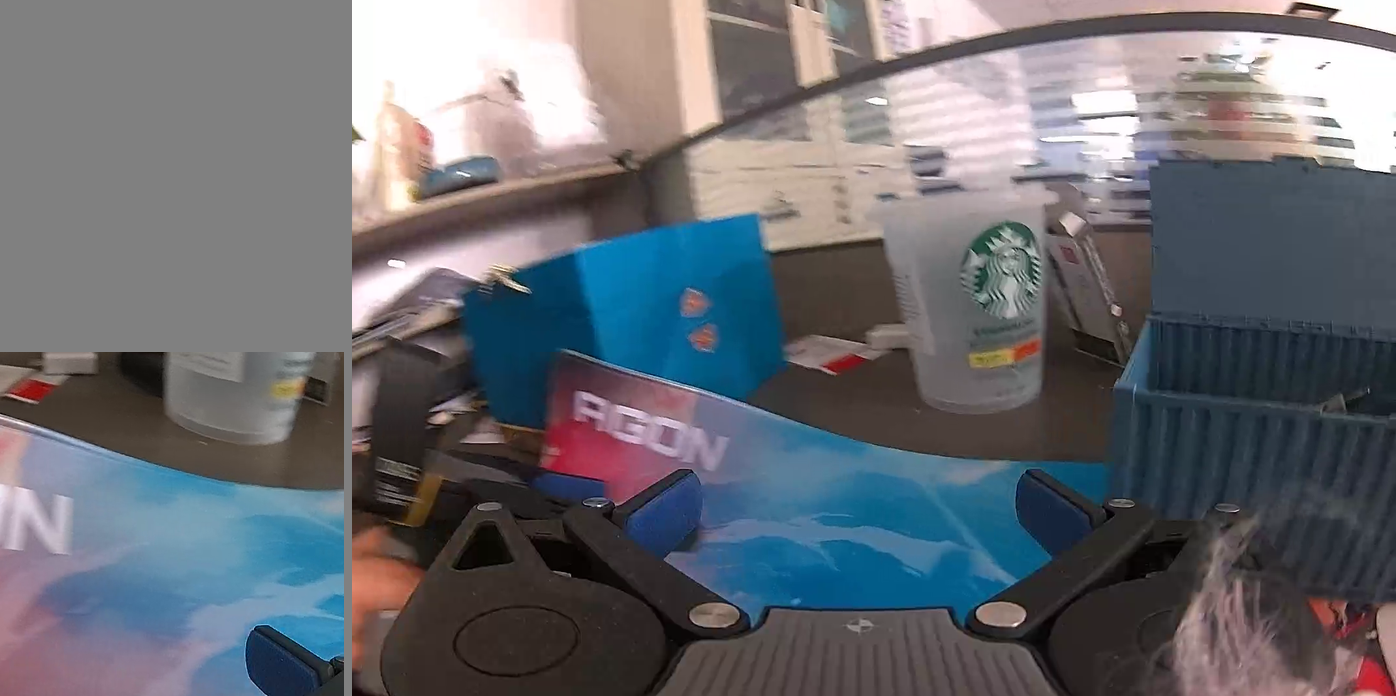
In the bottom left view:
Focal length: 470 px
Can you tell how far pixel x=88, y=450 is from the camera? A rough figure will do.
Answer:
23 cm
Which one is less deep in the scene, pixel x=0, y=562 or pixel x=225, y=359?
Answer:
pixel x=0, y=562
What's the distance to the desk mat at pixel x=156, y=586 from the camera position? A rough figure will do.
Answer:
22 cm
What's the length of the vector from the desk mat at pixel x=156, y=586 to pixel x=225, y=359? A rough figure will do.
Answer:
19 cm
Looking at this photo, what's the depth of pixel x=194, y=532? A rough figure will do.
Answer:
25 cm
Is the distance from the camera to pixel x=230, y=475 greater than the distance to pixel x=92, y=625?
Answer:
yes
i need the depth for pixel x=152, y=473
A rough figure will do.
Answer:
26 cm
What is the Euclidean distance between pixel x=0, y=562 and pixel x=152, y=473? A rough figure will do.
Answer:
10 cm
